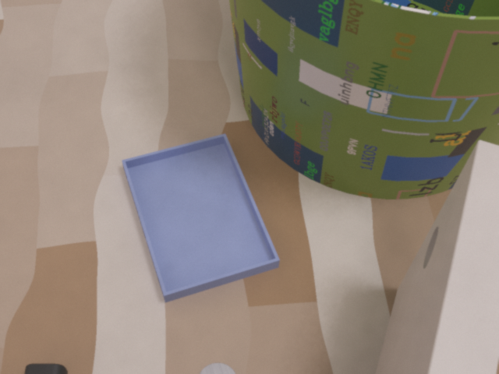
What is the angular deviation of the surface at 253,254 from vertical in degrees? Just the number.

90

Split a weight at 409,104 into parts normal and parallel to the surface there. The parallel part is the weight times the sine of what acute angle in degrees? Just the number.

84

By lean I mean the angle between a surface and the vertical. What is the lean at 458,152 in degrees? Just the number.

6

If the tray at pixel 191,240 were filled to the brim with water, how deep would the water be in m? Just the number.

0.009

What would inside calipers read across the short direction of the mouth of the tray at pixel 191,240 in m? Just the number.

0.074

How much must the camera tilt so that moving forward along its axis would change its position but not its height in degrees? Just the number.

56

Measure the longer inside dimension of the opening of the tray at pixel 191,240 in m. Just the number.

0.107

